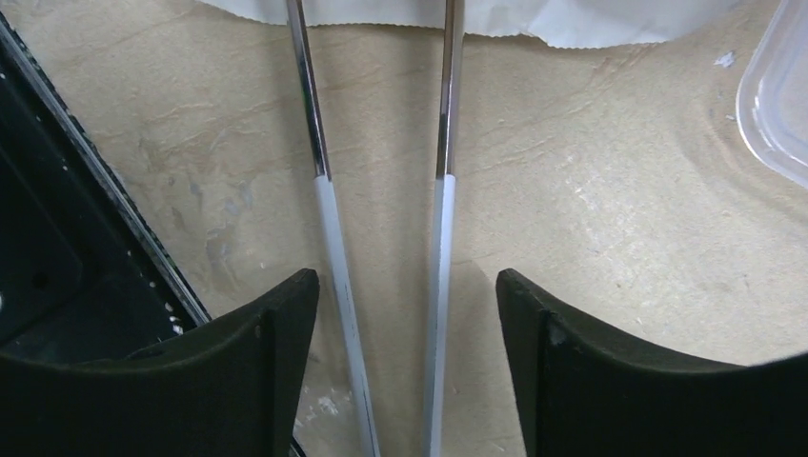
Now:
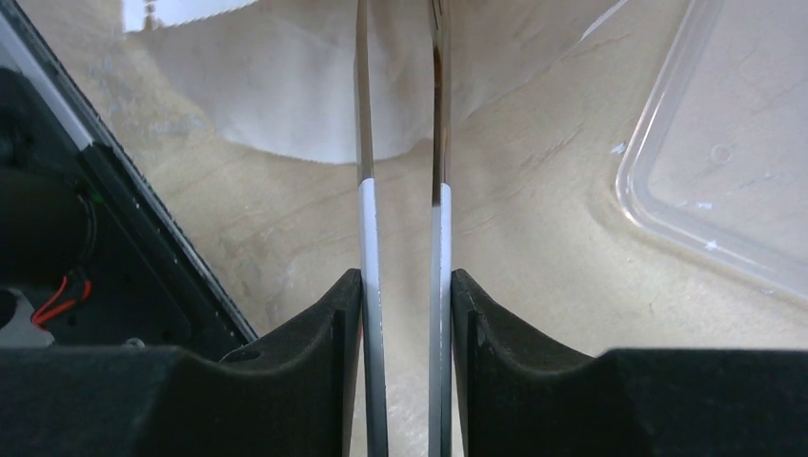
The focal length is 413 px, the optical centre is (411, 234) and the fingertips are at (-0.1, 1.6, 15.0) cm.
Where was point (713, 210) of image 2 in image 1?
out of view
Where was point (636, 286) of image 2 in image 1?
[730, 249]
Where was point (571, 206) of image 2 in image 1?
[655, 133]
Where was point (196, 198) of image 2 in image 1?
[105, 75]
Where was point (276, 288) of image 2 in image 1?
[226, 221]
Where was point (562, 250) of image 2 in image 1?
[638, 195]
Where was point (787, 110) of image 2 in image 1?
out of view
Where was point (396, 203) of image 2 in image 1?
[414, 109]
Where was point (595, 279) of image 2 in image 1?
[679, 236]
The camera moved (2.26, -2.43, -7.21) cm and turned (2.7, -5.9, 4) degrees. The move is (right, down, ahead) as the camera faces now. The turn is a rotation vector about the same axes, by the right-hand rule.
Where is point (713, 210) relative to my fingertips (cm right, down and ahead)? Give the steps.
Same point in image 1: out of view, so can't triangulate
Depth by eye: about 21.9 cm
Right of the camera: about 16.3 cm
Down from the camera: about -1.3 cm
From the fingertips = (right, down, depth) - fingertips = (16.3, -1.3, 21.9) - (-0.1, 1.6, 15.0) = (16.4, -2.9, 6.9) cm
Between the fingers? no
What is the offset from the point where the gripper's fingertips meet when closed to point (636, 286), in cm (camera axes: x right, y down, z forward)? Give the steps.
Same point in image 1: (730, 249)
Lens distortion: small
Corrected for the turn = (730, 249) rotated by (-2.7, 5.9, -4) degrees = (806, 245)
Disparity in x = 806 - 636 = 170 px
Pixels from centre = 806 - 411 = 395 px
Depth = (focal length * move right - pixels from centre * move ahead) / disparity = (413 * 2.26 - 395 * (-7.21)) / 170 = (933.38 - (-2847.95)) / 170 = 3781.33 / 170 = 22.2 cm
Right of the camera = (x - centre x) * depth / focal length = (636 - 411) * 22.2 / 413 = 12.1 cm
Down from the camera = (y - centre y) * depth / focal length = (286 - 234) * 22.2 / 413 = 2.8 cm
From the fingertips = (right, down, depth) - fingertips = (12.1, 2.8, 22.2) - (-0.1, 1.6, 15.0) = (12.2, 1.2, 7.2) cm
Between the fingers? no
